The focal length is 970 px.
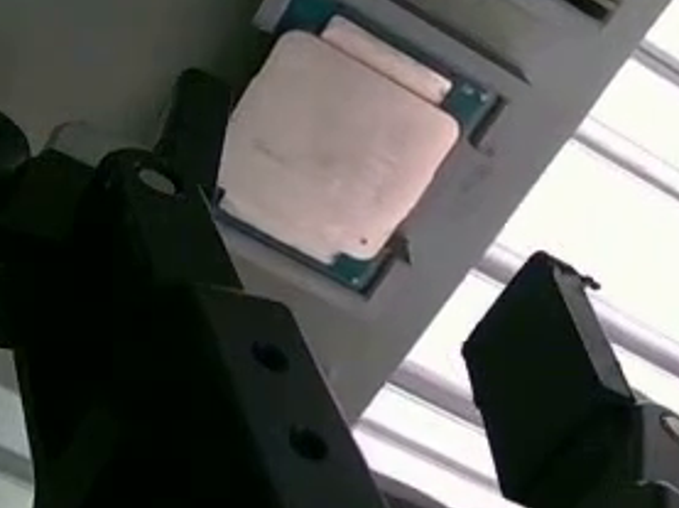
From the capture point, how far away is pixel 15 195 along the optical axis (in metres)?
0.106

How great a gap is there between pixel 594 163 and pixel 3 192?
15.7 cm

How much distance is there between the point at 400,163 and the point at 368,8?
32 millimetres

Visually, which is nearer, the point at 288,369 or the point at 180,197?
the point at 288,369

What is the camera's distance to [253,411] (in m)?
0.077

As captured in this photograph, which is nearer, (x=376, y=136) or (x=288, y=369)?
(x=288, y=369)

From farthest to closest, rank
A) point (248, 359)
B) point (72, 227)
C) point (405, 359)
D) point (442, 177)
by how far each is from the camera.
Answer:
1. point (405, 359)
2. point (442, 177)
3. point (72, 227)
4. point (248, 359)

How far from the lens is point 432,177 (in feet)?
0.718

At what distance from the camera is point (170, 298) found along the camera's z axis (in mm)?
91

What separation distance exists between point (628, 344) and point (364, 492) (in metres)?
0.191

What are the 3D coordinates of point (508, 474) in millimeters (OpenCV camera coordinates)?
(22, 29, 130)

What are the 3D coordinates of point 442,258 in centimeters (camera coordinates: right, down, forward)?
(2.4, 0.1, 23.1)

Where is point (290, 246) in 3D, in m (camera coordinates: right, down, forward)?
(-0.011, -0.002, 0.216)

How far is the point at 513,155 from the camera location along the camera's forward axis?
0.219m

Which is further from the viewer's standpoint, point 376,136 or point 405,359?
point 405,359

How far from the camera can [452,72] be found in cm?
19.8

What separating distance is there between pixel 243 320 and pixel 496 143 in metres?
0.127

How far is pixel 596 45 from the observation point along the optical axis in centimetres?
20.8

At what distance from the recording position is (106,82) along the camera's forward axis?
20.9 centimetres

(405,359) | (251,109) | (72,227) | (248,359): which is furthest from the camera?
(405,359)

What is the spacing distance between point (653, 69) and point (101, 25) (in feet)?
0.398

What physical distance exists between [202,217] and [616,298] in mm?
162

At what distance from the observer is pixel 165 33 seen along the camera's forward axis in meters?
0.205
